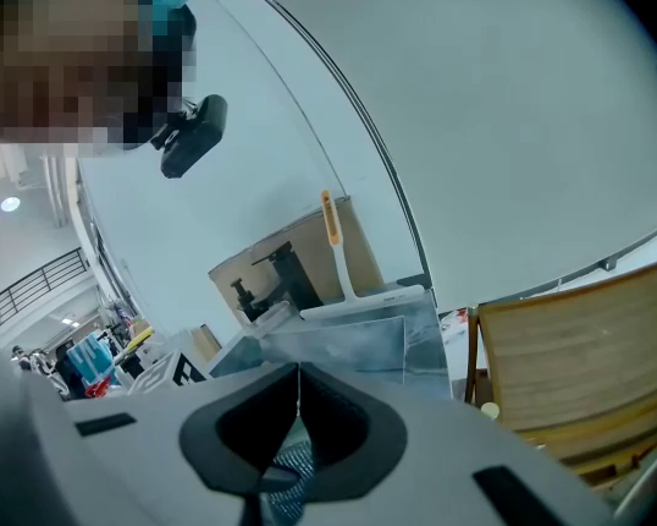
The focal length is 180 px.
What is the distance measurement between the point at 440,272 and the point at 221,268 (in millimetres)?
774

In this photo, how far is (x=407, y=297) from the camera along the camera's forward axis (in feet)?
0.982

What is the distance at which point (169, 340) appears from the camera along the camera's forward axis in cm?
82.5

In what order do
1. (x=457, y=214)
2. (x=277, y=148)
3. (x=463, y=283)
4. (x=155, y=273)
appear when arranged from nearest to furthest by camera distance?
(x=277, y=148), (x=457, y=214), (x=463, y=283), (x=155, y=273)

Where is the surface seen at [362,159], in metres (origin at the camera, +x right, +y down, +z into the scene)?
(0.071, -0.209, 0.352)

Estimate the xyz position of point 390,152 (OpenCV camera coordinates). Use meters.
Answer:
(0.181, -0.314, 0.482)

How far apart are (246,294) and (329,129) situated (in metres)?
0.468

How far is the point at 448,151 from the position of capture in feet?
1.398

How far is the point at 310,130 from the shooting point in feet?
1.188

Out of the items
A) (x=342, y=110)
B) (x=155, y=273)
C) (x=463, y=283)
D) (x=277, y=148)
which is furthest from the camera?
(x=155, y=273)

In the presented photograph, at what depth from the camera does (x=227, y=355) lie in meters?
0.392

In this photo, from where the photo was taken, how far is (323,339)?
35.7cm

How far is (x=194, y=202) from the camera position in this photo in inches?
21.94

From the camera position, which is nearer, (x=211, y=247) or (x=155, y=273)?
(x=211, y=247)

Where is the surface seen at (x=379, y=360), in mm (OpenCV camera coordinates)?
(105, 191, 335)

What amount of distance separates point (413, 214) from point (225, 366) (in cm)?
67.6

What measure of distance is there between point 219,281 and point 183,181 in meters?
0.418

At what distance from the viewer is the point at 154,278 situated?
3.083 ft

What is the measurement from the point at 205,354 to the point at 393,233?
4.100 ft

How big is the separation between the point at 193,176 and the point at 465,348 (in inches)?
46.23

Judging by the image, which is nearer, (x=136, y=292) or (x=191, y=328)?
(x=191, y=328)

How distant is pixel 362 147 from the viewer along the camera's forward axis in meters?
0.342

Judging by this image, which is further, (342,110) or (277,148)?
(277,148)
